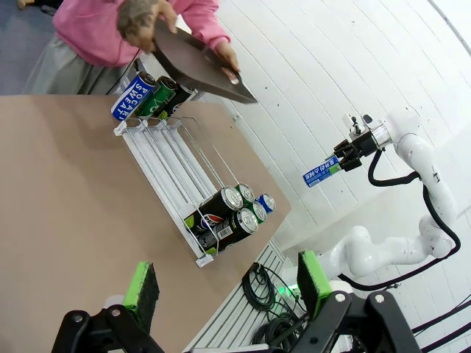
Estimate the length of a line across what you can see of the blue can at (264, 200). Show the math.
Real span ~ 4.9 cm
Edges: (260, 195), (273, 209)
Span in pixels = sqrt((273 - 260)**2 + (209 - 195)**2) = 19 px
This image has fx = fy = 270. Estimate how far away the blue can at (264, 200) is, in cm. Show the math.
Depth = focal length * real span / span in pixels = 270 * 4.9 / 19 = 69.6 cm
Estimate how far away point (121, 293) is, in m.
0.386
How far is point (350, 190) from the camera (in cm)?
195.2
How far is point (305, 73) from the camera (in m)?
1.945
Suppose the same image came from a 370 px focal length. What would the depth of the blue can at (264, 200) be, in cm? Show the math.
Depth = focal length * real span / span in pixels = 370 * 4.9 / 19 = 95.4 cm
